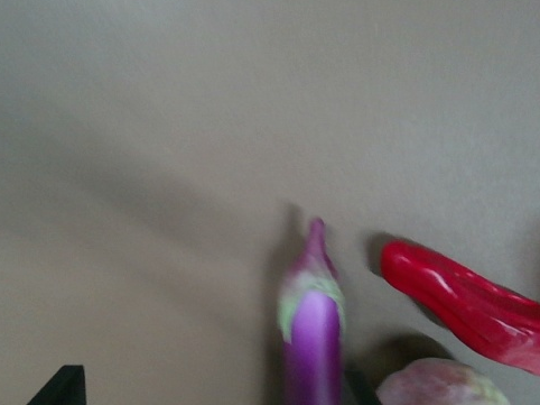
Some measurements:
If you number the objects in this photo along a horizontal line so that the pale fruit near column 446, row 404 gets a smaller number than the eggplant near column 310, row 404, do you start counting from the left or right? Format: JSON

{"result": "right"}

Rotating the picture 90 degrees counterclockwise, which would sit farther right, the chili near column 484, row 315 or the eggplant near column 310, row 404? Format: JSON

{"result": "the eggplant"}

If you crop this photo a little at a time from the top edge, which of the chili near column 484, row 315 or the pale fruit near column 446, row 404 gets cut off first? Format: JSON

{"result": "the chili"}

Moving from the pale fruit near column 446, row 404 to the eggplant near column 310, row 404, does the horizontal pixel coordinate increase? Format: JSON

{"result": "no"}

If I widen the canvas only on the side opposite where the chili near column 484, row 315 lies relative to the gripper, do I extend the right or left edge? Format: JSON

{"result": "left"}

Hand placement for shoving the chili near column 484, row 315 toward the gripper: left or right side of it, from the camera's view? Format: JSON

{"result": "right"}

